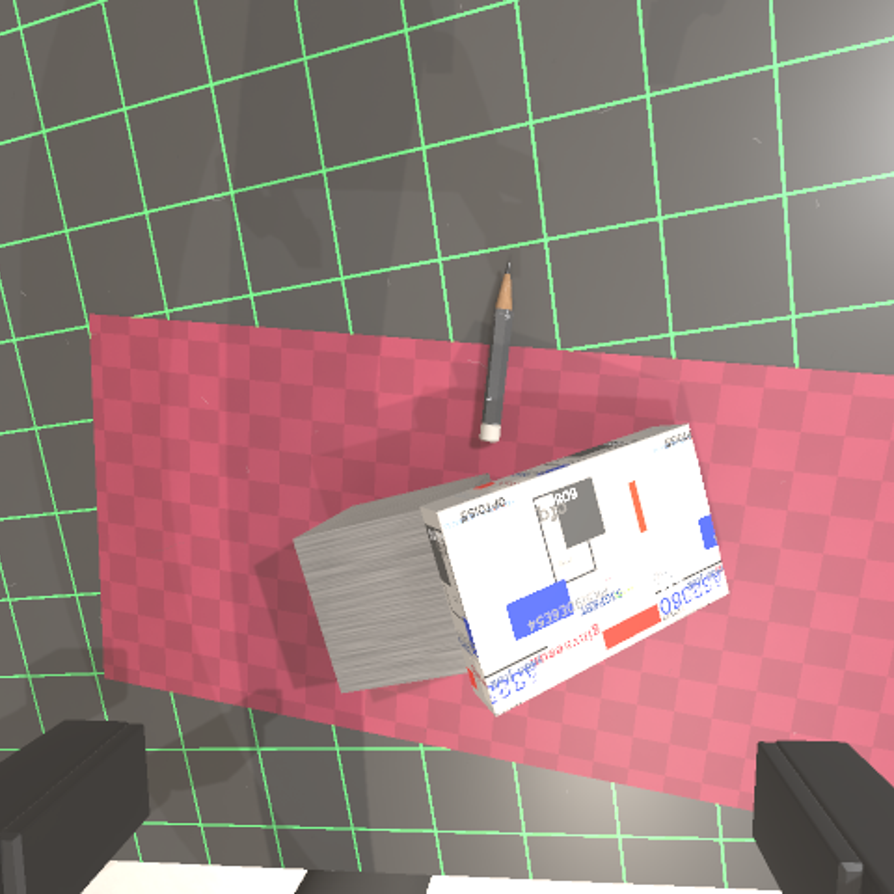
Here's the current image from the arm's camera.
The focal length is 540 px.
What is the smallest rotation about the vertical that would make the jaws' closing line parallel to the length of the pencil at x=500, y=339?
84 deg.
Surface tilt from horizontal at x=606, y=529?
35 deg.
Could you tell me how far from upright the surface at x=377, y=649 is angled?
90 deg.
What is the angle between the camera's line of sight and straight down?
18 deg.
